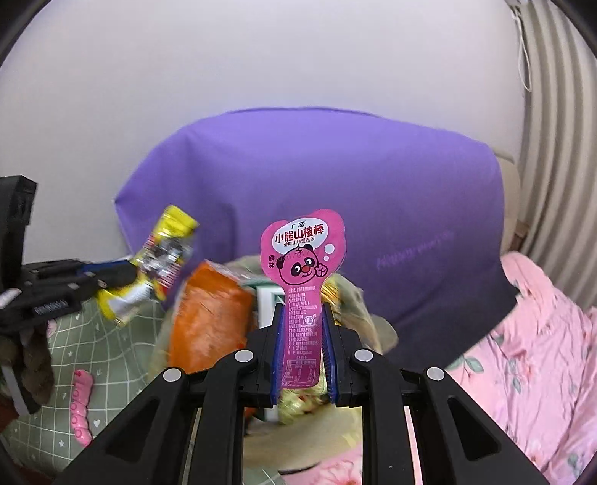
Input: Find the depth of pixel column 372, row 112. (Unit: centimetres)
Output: About 44.0 centimetres.
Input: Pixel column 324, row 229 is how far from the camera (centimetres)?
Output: Maybe 12.6 centimetres.
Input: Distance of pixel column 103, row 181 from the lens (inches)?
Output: Pixel column 103, row 181 sits about 11.7 inches away.
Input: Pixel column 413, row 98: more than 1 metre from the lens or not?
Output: no
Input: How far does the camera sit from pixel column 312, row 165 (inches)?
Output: Depth: 13.0 inches.
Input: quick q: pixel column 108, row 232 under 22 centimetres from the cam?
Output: no
